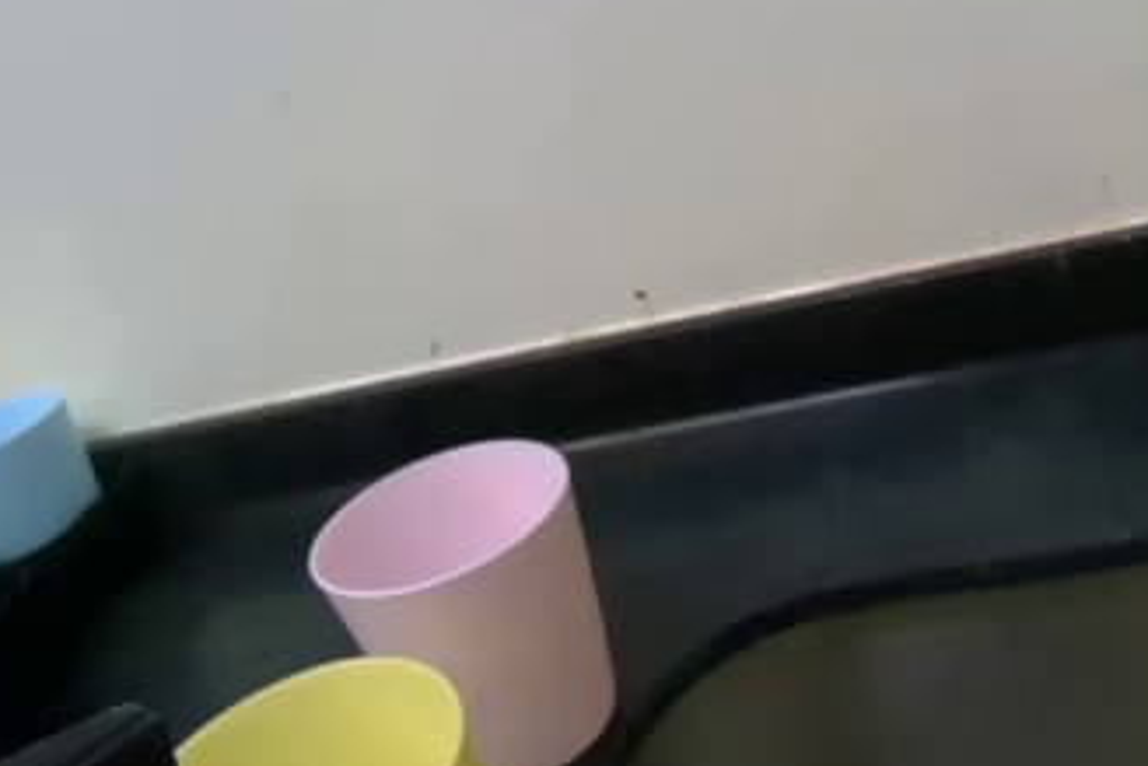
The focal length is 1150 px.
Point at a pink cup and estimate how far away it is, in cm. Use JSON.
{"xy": [446, 582], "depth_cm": 29.5}
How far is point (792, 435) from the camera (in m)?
0.471
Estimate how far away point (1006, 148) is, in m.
0.460
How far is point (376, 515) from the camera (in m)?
0.342
